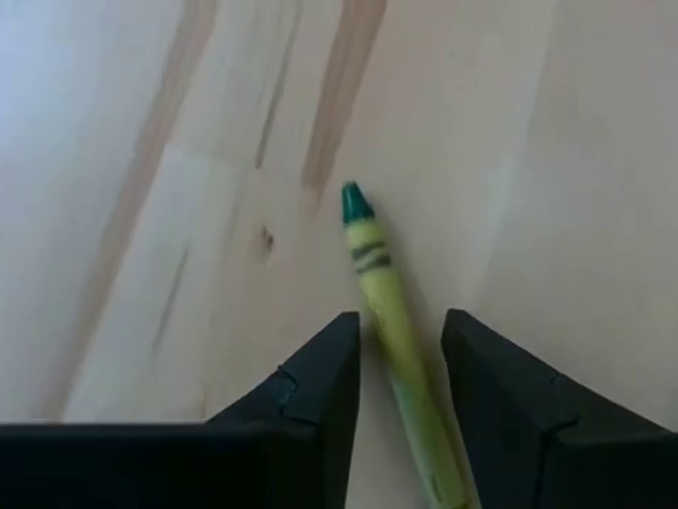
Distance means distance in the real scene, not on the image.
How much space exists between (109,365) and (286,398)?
0.048 meters

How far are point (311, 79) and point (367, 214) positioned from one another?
0.032 meters

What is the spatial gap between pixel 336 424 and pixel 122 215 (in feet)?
0.202

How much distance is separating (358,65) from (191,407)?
7.7cm

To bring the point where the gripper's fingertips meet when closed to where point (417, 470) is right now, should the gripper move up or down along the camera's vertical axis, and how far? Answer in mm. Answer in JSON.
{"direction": "down", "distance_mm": 22}

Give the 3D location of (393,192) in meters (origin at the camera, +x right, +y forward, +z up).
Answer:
(0.011, 0.092, 0.012)

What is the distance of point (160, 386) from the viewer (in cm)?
9.3

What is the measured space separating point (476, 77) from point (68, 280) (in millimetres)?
94

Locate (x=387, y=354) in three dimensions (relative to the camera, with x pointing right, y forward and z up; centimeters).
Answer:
(0.9, 8.4, -1.8)

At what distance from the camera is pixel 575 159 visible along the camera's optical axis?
9.0 centimetres

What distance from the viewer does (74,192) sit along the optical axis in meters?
0.098

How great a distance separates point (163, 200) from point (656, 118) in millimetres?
103

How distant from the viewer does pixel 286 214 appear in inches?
3.55

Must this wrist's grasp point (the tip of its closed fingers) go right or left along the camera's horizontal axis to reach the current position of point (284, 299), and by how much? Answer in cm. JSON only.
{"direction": "left", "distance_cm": 2.7}

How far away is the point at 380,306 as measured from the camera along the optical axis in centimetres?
8.4

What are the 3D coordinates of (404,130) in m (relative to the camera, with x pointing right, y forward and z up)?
(0.014, 0.093, 0.025)

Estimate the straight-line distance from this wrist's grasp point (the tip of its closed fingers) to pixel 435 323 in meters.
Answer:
0.023

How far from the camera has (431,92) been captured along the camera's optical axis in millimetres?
94

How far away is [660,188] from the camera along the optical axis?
8.8 cm

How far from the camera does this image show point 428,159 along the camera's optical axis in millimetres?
93

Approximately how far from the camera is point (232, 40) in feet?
0.324

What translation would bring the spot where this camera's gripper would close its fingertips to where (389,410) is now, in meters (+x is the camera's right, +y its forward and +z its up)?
(-0.007, -0.020, -0.011)
